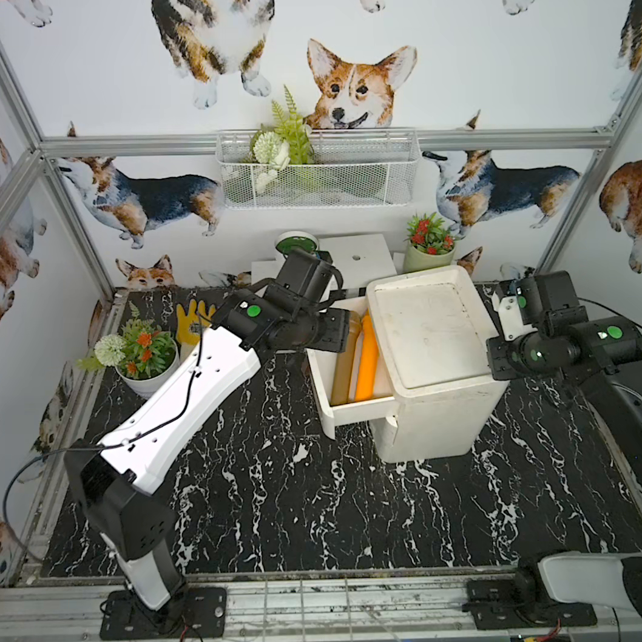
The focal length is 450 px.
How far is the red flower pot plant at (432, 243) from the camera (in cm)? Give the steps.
Edge pixels: (406, 243), (457, 243)
Actual span ≈ 10.7 cm
Span in pixels = 457 − 406 = 51 px
Distance = focal length × actual span ÷ span in pixels = 450 × 10.7 ÷ 51 = 94.4 cm
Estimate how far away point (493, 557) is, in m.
0.809
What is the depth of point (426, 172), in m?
1.010
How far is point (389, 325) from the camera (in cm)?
84.1
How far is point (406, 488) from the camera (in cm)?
88.9
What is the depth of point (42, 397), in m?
0.787
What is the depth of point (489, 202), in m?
1.092
